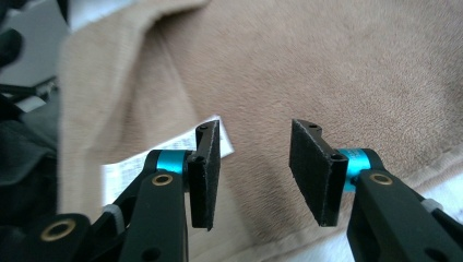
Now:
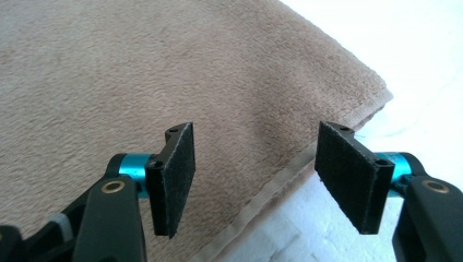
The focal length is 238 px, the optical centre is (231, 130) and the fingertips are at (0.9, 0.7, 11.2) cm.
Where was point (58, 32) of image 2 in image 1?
[259, 19]
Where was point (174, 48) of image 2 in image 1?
[356, 31]
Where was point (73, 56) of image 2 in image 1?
[271, 34]
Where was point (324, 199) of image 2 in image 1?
out of view
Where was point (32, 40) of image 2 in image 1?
[241, 24]
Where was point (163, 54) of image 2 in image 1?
[346, 35]
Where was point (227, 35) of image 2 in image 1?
[410, 20]
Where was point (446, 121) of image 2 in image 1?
out of view
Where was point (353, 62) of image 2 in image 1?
out of view
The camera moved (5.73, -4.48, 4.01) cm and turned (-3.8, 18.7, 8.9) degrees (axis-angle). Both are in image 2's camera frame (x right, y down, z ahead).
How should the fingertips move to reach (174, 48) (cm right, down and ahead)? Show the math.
In image 1: (356, 31)
Lens distortion: small
With the camera's turn undone = (356, 31) rotated by (3.8, -18.7, -8.9) degrees = (255, 11)
Parallax in x = 255 - 174 = 81 px
Pixels from centre = 255 - 231 = 24 px
Depth = (focal length × move right - pixels from centre × move ahead) / parallax = (238 × 5.73 - 24 × 4.01) / 81 = (1363.74 - 96.24) / 81 = 1267.5 / 81 = 15.6 cm
Right of the camera = (x - centre x) × depth / focal length = (174 - 231) × 15.6 / 238 = -3.7 cm
Down from the camera = (y - centre y) × depth / focal length = (48 - 130) × 15.6 / 238 = -5.4 cm
From the fingertips = (right, down, depth) - fingertips = (-3.7, -5.4, 15.6) - (0.9, 0.7, 11.2) = (-4.6, -6.1, 4.4) cm
Between the fingers? no
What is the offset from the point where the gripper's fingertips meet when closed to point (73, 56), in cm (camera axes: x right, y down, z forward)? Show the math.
In image 1: (271, 34)
Lens distortion: small
With the camera's turn undone = (271, 34) rotated by (3.8, -18.7, -8.9) degrees = (176, 15)
Parallax in x = 176 - 73 = 103 px
Pixels from centre = 176 - 231 = -55 px
Depth = (focal length × move right - pixels from centre × move ahead) / parallax = (238 × 5.73 - (-55) × 4.01) / 103 = (1363.74 - (-220.55)) / 103 = 1584.29 / 103 = 15.4 cm
Right of the camera = (x - centre x) × depth / focal length = (73 - 231) × 15.4 / 238 = -10.2 cm
Down from the camera = (y - centre y) × depth / focal length = (56 - 130) × 15.4 / 238 = -4.8 cm
From the fingertips = (right, down, depth) - fingertips = (-10.2, -4.8, 15.4) - (0.9, 0.7, 11.2) = (-11.1, -5.5, 4.2) cm
Between the fingers? no
